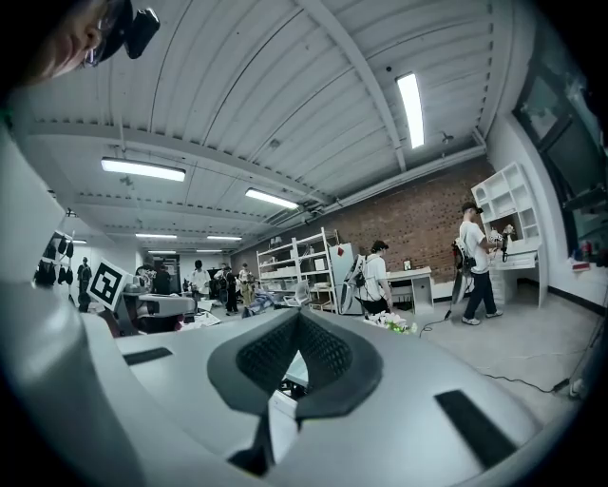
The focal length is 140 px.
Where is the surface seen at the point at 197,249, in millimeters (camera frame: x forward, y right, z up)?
(4772, -3954, -393)

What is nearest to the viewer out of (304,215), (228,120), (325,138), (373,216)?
(228,120)

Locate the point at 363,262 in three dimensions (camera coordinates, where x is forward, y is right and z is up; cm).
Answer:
(187.4, 85.4, -32.5)

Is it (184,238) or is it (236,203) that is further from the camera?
(184,238)

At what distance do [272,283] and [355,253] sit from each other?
9.611 feet

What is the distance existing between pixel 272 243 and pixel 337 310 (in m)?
2.913

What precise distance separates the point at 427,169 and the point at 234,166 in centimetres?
345.5

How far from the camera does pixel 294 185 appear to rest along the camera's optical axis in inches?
110.54

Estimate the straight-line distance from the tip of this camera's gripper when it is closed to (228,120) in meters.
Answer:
2.110

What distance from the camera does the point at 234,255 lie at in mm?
5723

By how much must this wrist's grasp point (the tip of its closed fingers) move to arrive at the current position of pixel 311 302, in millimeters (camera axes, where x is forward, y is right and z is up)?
(3141, 241, -1458)

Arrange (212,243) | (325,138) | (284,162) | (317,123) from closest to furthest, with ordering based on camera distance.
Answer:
(317,123) → (325,138) → (284,162) → (212,243)

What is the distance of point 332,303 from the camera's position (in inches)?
119.46

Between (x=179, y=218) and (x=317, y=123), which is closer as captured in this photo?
(x=317, y=123)

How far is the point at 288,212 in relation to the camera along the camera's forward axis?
13.139 ft

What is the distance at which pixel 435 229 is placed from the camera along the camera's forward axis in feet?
7.351

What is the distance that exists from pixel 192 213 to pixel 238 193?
137.3 cm

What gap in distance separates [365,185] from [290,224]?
255.0 centimetres

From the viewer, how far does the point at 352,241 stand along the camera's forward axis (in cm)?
348.3

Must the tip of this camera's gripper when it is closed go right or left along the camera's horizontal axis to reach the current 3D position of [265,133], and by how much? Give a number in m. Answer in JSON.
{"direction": "left", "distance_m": 0.475}

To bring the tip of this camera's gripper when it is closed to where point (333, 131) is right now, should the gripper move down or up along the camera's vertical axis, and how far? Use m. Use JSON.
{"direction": "up", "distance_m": 1.593}

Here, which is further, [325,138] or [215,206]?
[215,206]

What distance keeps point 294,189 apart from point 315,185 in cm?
60.1

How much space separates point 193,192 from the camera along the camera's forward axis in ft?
8.314

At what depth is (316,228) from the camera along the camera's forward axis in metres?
4.253

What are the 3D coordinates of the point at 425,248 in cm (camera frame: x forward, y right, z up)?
(236.8, 248.9, -18.9)

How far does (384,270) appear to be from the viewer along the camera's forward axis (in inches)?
68.17
